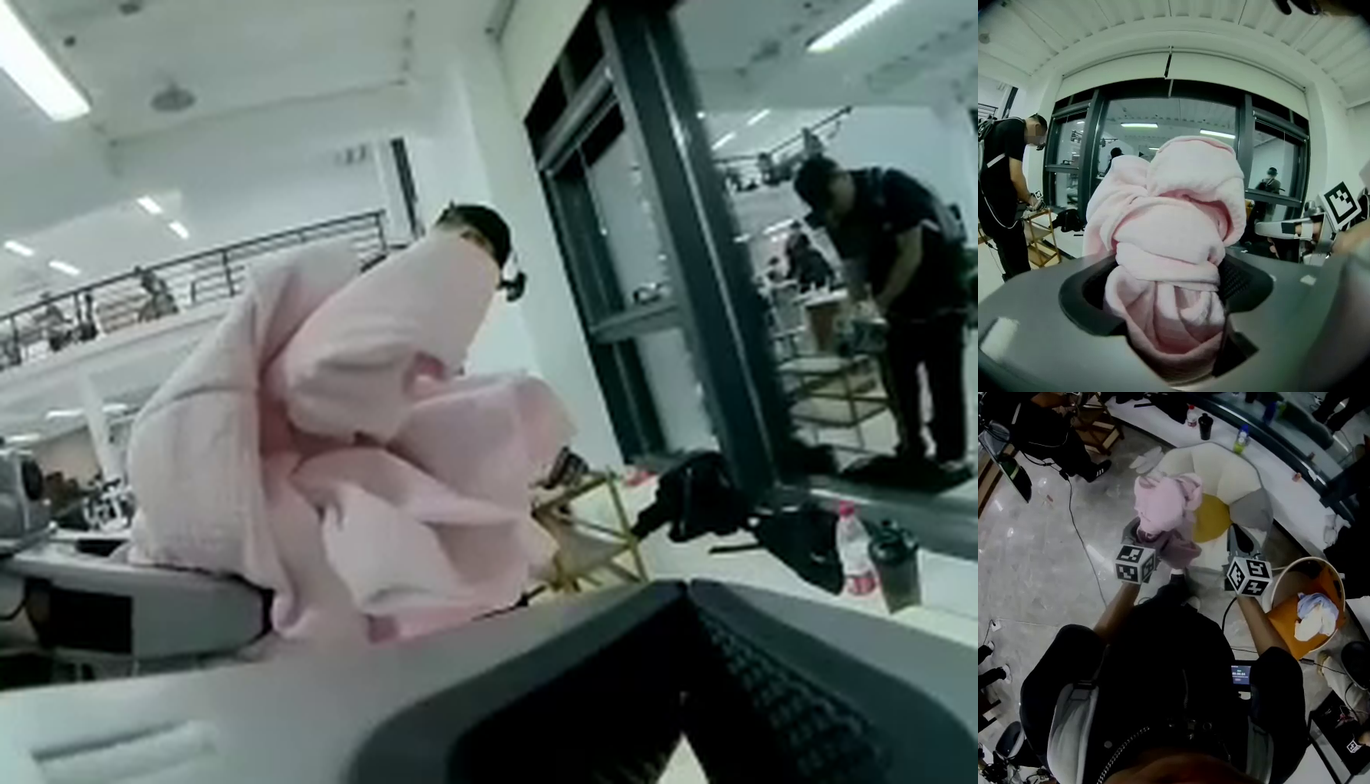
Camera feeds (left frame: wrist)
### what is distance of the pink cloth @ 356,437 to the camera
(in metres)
About 0.209m

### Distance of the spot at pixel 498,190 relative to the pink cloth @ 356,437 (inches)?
About 90.8in

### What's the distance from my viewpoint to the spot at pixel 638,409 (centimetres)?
About 239.3cm

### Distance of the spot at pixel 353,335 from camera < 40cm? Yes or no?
Yes

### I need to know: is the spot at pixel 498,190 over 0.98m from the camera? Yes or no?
Yes

